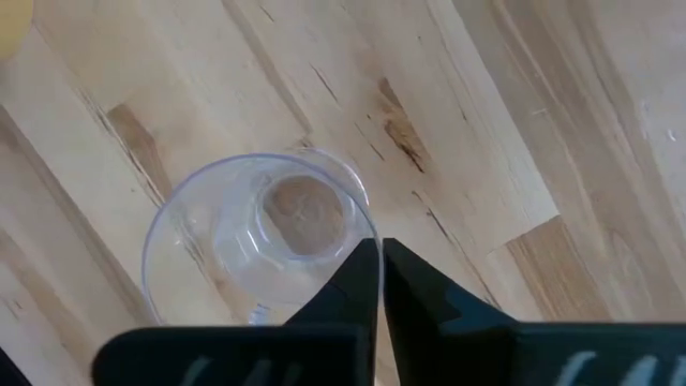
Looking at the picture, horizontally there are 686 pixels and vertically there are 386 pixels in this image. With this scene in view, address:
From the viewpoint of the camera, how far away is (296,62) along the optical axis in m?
0.172

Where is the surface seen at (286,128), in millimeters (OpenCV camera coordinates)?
(-32, -34, 178)

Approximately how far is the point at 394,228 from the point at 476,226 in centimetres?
4.3

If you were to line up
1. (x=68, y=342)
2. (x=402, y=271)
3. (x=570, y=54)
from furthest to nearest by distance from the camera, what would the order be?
(x=68, y=342) → (x=570, y=54) → (x=402, y=271)

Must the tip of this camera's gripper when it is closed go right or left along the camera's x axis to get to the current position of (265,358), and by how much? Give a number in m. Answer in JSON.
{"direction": "left", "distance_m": 0.019}

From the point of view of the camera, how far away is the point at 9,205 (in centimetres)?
19.2

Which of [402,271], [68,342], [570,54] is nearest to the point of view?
[402,271]

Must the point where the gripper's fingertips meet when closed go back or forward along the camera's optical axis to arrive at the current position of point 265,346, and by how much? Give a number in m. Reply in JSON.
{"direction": "back", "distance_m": 0.074}

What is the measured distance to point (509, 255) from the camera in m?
0.184

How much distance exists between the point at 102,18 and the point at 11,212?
0.120 metres

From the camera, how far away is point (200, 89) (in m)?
0.176

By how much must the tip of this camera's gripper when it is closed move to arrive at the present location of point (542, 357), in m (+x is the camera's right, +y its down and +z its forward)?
(0.009, -0.002, -0.074)

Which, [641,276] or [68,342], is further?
[68,342]

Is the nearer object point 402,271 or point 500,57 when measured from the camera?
point 402,271

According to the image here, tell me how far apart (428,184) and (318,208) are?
0.192 feet

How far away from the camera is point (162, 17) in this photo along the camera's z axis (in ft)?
0.560

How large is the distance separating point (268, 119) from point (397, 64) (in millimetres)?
70

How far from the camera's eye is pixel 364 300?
0.067 meters

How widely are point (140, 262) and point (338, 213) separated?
0.115 meters

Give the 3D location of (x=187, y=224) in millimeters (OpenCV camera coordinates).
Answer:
(-89, 16, 190)

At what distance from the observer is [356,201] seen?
18.3cm

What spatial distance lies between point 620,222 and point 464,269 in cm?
8.3

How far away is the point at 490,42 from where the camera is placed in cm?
16.6

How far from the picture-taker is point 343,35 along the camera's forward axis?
168 millimetres

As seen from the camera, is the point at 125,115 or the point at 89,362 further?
the point at 89,362

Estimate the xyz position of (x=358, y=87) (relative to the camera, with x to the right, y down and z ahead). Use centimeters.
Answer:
(0.5, -5.3, 17.2)

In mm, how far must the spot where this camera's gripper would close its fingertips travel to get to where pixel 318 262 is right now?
87
